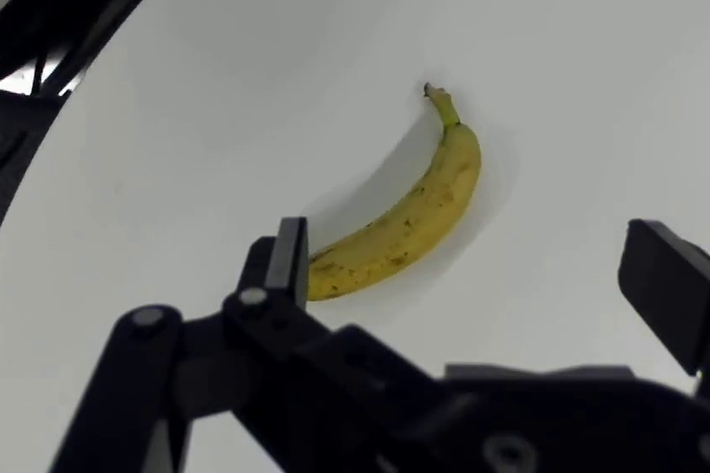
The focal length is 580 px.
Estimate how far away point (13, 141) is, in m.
1.151
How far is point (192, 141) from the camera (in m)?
0.412
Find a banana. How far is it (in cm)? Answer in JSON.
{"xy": [358, 260], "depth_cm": 38.3}
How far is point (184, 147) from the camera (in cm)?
41.2
